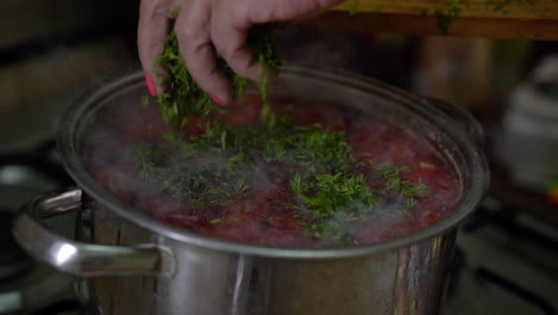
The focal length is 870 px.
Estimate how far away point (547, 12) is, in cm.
57.1
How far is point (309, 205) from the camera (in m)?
0.533
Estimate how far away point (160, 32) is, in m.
0.528
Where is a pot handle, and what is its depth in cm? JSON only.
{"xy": [80, 251], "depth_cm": 46.0}
